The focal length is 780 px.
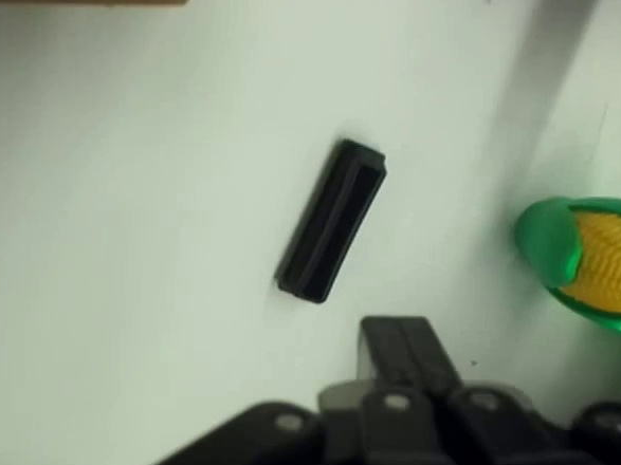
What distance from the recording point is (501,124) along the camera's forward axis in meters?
0.345

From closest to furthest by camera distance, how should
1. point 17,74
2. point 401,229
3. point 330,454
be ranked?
point 330,454, point 17,74, point 401,229

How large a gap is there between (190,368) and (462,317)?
0.130 meters

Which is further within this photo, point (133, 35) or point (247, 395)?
point (247, 395)

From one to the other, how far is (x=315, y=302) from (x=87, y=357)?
103 millimetres

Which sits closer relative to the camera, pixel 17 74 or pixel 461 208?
pixel 17 74

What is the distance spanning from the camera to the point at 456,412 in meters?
0.127

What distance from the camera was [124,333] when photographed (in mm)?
332

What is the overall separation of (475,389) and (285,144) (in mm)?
204

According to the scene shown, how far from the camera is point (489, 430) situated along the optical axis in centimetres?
12.1

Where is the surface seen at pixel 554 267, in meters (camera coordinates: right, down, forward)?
(0.097, 0.015, 0.318)

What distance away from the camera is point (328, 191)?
0.323 m

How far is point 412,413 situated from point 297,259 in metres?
0.206

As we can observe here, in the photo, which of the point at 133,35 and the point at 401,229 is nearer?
the point at 133,35

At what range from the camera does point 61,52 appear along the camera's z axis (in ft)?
0.947

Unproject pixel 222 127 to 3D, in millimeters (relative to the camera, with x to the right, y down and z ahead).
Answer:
(-36, -42, 314)

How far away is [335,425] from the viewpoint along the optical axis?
0.129m

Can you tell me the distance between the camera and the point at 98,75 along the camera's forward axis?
295mm

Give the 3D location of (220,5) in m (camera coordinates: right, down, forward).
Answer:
(-0.035, -0.086, 0.298)

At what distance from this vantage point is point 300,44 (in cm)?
31.1

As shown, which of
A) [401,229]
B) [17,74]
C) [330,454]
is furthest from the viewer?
[401,229]

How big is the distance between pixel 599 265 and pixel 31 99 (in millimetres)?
225

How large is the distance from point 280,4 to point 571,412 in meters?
0.255
